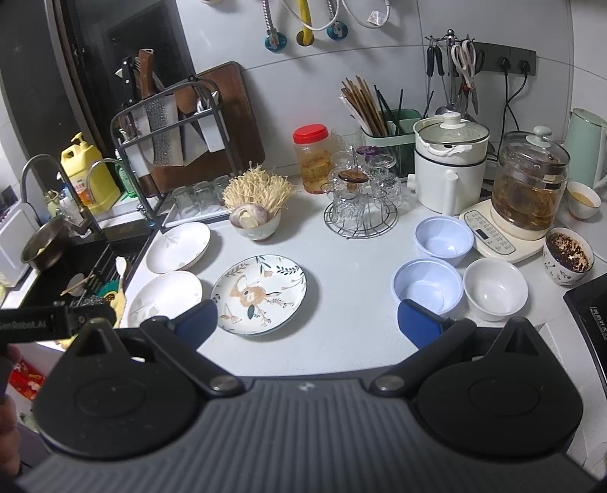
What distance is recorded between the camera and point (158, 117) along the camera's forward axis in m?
0.566

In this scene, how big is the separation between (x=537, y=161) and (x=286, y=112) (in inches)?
24.48

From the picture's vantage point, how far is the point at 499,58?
56.2cm

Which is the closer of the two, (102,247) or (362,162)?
(362,162)

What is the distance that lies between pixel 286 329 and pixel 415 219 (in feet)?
1.238

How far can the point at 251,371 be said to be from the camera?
0.402 m

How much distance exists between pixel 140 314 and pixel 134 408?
58.9 cm

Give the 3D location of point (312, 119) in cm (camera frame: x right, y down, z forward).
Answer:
(1.5, -31.5, 73.6)

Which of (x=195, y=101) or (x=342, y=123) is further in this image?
(x=342, y=123)

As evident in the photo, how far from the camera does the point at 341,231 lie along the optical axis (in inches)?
24.54

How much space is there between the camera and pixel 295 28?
57.7 cm

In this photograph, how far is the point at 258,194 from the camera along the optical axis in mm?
630

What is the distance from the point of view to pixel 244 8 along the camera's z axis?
533mm

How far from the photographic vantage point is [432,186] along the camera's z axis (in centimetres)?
57.2

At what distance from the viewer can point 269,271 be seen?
55.7cm

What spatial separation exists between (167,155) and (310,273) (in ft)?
1.524

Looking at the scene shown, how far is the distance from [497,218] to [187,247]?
73.2cm

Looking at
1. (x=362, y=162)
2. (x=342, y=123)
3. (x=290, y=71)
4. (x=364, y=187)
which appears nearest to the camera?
(x=364, y=187)

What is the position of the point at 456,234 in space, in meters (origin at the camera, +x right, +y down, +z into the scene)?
(0.301, 0.003, 0.512)

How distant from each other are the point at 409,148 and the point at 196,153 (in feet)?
1.791

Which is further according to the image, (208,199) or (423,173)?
(208,199)

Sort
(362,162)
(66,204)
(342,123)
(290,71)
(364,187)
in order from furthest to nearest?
(66,204), (342,123), (290,71), (362,162), (364,187)

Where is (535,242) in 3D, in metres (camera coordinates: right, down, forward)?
(0.456, 0.020, 0.425)
